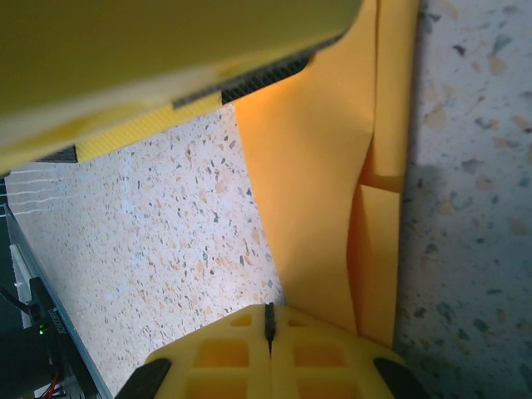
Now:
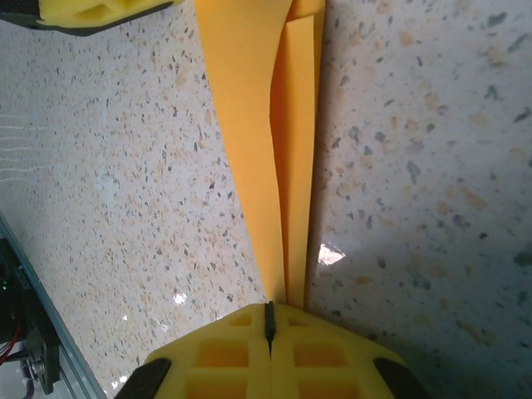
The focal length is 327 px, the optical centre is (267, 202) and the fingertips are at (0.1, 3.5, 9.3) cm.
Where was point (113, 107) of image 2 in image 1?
[145, 189]
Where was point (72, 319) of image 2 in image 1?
[109, 375]
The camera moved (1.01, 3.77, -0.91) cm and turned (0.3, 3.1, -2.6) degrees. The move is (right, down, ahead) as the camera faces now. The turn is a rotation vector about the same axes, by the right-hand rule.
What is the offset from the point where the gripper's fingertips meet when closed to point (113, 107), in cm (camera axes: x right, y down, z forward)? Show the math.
Match in image 1: (145, 189)
Lens distortion: small
Without the rotation = (145, 189) rotated by (-0.3, -3.1, 2.6) degrees = (125, 184)
Parallax in y = 184 − 107 = 77 px
Pixels from centre = 184 − 202 = -18 px
Depth = (focal length × move down − pixels from centre × move ahead) ÷ parallax = (327 × 3.77 − (-18) × (-0.91)) ÷ 77 = (1232.79 − 16.38) ÷ 77 = 1216.41 ÷ 77 = 15.8 cm
Right of the camera = (x − centre x) × depth ÷ focal length = (113 − 267) × 15.8 ÷ 327 = -7.4 cm
Down from the camera = (y − centre y) × depth ÷ focal length = (107 − 202) × 15.8 ÷ 327 = -4.6 cm
Offset = (right, down, depth) − fingertips = (-7.4, -4.6, 15.8) − (0.1, 3.5, 9.3) = (-7.5, -8.1, 6.5) cm
Between the fingers? no
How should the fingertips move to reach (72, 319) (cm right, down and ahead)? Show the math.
Match in image 1: (109, 375)
Lens distortion: small
Without the rotation = (109, 375) rotated by (-0.3, -3.1, 2.6) degrees = (78, 374)
Parallax in y = 374 − 319 = 55 px
Pixels from centre = 374 − 202 = 172 px
Depth = (focal length × move down − pixels from centre × move ahead) ÷ parallax = (327 × 3.77 − 172 × (-0.91)) ÷ 55 = (1232.79 − (-156.52)) ÷ 55 = 1389.31 ÷ 55 = 25.3 cm
Right of the camera ≈ -15.3 cm
Down from the camera ≈ 9.2 cm
Offset = (right, down, depth) − fingertips = (-15.3, 9.2, 25.3) − (0.1, 3.5, 9.3) = (-15.4, 5.7, 16.0) cm
Between the fingers? no
